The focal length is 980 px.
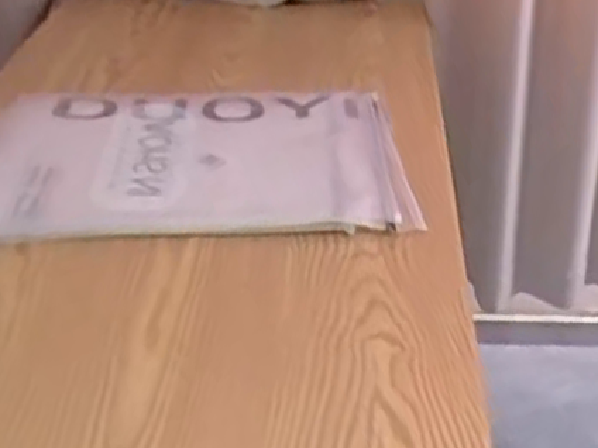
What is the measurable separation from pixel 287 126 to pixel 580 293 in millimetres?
1025

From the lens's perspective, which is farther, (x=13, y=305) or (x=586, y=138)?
(x=586, y=138)

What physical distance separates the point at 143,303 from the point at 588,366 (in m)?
1.34

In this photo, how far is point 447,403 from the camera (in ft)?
2.51

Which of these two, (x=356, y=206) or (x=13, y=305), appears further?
(x=356, y=206)

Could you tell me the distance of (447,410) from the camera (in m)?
0.76

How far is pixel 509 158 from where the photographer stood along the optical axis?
1.81m

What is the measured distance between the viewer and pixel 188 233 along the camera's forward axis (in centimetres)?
99.6

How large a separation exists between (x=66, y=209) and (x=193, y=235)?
172 mm

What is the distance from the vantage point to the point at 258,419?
0.75 metres

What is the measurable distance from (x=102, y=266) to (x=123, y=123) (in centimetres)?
31.0

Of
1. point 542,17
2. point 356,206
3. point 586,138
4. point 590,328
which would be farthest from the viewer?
point 590,328

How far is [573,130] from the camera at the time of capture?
182.0 centimetres

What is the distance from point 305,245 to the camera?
0.97 m

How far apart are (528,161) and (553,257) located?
239mm

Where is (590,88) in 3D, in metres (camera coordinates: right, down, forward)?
(0.538, -0.252, 1.780)

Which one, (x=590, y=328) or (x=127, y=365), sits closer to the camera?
(x=127, y=365)

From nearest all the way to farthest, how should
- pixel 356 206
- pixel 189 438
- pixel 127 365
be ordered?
pixel 189 438
pixel 127 365
pixel 356 206

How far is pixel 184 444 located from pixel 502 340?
1380 mm

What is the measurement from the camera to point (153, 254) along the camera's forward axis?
0.97 m

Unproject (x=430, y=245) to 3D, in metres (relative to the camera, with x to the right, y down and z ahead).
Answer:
(0.135, 0.022, 0.996)

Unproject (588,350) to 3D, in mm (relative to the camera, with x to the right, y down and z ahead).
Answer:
(610, 266, 2027)

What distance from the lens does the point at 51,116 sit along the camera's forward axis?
48.55 inches
